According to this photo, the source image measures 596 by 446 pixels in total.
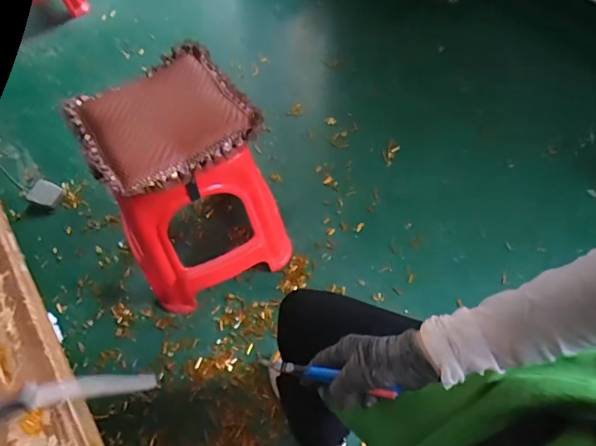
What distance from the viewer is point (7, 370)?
0.45m

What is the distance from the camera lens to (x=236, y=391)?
1.12 metres

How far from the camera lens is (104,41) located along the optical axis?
1849 mm

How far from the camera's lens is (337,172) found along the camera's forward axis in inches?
57.87

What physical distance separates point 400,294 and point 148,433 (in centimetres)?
69.8

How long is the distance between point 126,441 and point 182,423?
4.88 inches

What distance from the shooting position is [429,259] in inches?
51.11

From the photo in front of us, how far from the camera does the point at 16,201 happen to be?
56.54 inches

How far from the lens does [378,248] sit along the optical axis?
1324mm

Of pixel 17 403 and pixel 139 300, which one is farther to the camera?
pixel 139 300

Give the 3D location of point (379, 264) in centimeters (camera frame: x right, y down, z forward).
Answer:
(21.9, 11.0, 128.5)

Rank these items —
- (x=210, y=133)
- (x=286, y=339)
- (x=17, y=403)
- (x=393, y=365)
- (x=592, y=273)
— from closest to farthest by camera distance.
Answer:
(x=17, y=403) < (x=592, y=273) < (x=393, y=365) < (x=286, y=339) < (x=210, y=133)

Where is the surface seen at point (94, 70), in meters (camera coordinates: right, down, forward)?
(-0.776, -0.583, 1.824)

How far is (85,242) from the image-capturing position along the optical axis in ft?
4.47

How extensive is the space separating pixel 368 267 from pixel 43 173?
1.05 meters

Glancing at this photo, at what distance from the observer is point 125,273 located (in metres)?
1.30

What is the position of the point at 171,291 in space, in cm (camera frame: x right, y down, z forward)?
(-31.2, 16.9, 118.1)

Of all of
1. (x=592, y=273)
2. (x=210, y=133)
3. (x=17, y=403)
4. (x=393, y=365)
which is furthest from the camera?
(x=210, y=133)

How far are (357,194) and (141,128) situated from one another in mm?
687

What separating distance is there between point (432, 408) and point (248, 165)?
662 mm

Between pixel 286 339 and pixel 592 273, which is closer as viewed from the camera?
pixel 592 273

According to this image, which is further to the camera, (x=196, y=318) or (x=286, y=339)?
(x=196, y=318)

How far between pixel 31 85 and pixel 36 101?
0.09m
